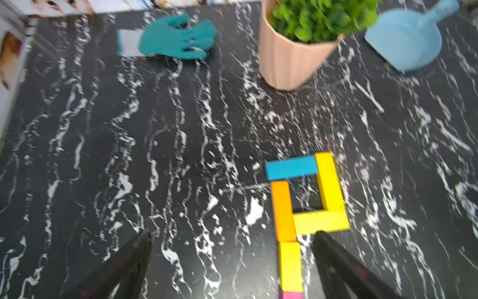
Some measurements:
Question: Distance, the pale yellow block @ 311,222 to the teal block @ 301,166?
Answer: Around 9 centimetres.

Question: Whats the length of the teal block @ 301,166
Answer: My estimate is 9 centimetres.

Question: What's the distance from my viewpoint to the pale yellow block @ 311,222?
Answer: The pale yellow block @ 311,222 sits about 27 centimetres away.

